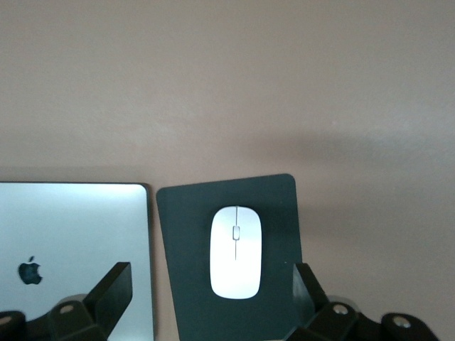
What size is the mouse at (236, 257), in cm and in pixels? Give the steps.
True size ≈ 11.1 cm
Edges: (236, 206), (236, 298)
Apparent size = 298 - 206 = 92 px
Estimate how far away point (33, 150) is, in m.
0.33
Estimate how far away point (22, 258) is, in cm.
33.5
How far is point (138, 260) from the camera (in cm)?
32.6
